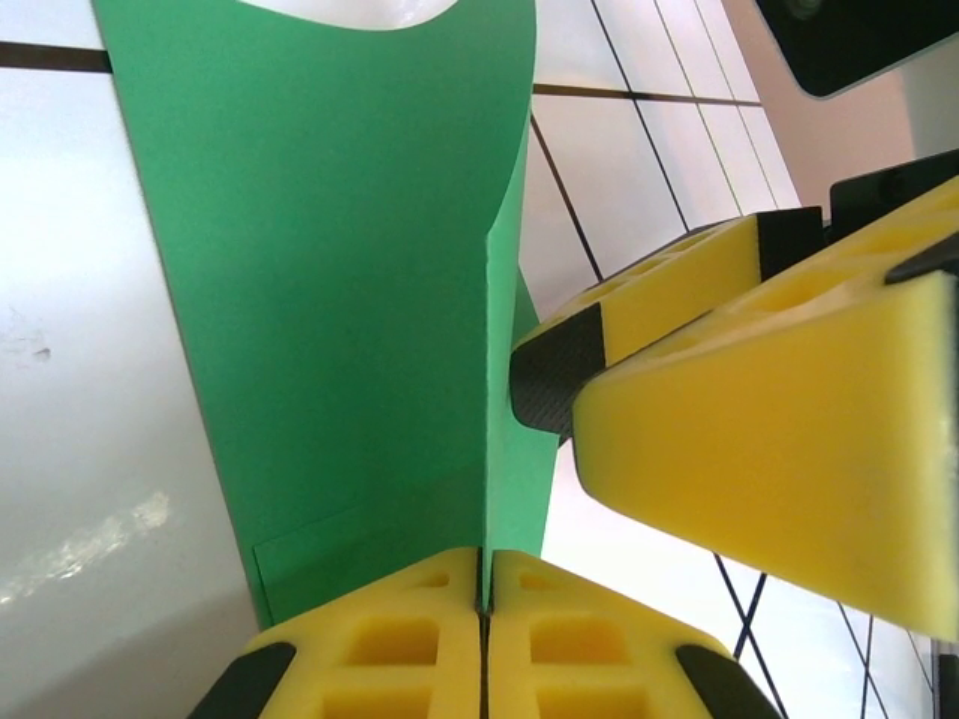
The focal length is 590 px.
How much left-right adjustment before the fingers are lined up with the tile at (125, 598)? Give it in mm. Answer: 48 millimetres left or so.
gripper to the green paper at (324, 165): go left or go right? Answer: My answer: left.
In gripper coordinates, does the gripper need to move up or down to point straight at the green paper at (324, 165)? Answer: Move up.
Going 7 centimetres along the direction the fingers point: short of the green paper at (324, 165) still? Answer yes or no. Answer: no
